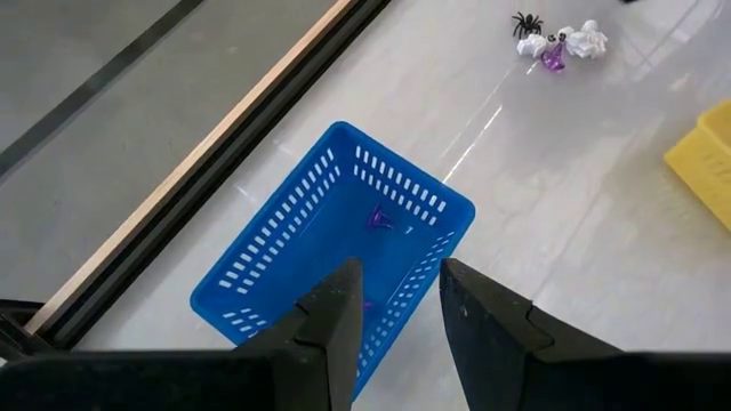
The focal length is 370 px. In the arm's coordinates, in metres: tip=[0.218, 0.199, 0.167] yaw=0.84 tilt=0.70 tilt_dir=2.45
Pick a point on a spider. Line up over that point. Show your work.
Spider: pixel (529, 23)
Where the gripper would land: (392, 311)
Gap right in the picture: about 0.135 m
Gap up in the picture: about 0.261 m
Picture right, in the arm's axes = (cos(yaw), sin(yaw)) = (cos(0.84), sin(0.84)) = (0.667, 0.745)
Picture up, in the arm's axes = (-sin(yaw), cos(yaw)) = (-0.745, 0.667)
Move = gap right * picture right + gap up * picture up = 0.135 * (0.667, 0.745) + 0.261 * (-0.745, 0.667) = (-0.104, 0.275) m
Goal = tip + move = (0.218, 0.199) + (-0.104, 0.275) = (0.114, 0.474) m
Length of the move = sqrt((-0.104)^2 + 0.275^2) = 0.294 m
Lined up before moving (within 0.02 m)? 0.294 >= 0.02, so no
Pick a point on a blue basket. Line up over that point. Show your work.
Blue basket: pixel (308, 230)
Where the gripper would land: (392, 311)
Gap right in the picture: about -0.062 m
Gap up in the picture: about 0.064 m
Picture right, in the arm's axes = (cos(yaw), sin(yaw)) = (cos(0.84), sin(0.84)) = (0.667, 0.745)
Picture up, in the arm's axes = (-sin(yaw), cos(yaw)) = (-0.745, 0.667)
Move = gap right * picture right + gap up * picture up = -0.062 * (0.667, 0.745) + 0.064 * (-0.745, 0.667) = (-0.089, -0.004) m
Goal = tip + move = (0.218, 0.199) + (-0.089, -0.004) = (0.129, 0.195) m
Length of the move = sqrt((-0.089)^2 + (-0.004)^2) = 0.089 m
Lined up before moving (within 0.02 m)? 0.089 >= 0.02, so no
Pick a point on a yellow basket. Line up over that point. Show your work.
Yellow basket: pixel (699, 159)
Where the gripper would land: (392, 311)
Gap right in the picture: about 0.227 m
Gap up in the picture: about 0.106 m
Picture right, in the arm's axes = (cos(yaw), sin(yaw)) = (cos(0.84), sin(0.84)) = (0.667, 0.745)
Picture up, in the arm's axes = (-sin(yaw), cos(yaw)) = (-0.745, 0.667)
Move = gap right * picture right + gap up * picture up = 0.227 * (0.667, 0.745) + 0.106 * (-0.745, 0.667) = (0.072, 0.240) m
Goal = tip + move = (0.218, 0.199) + (0.072, 0.240) = (0.290, 0.439) m
Length of the move = sqrt(0.072^2 + 0.240^2) = 0.251 m
Lined up before moving (within 0.02 m)? 0.251 >= 0.02, so no
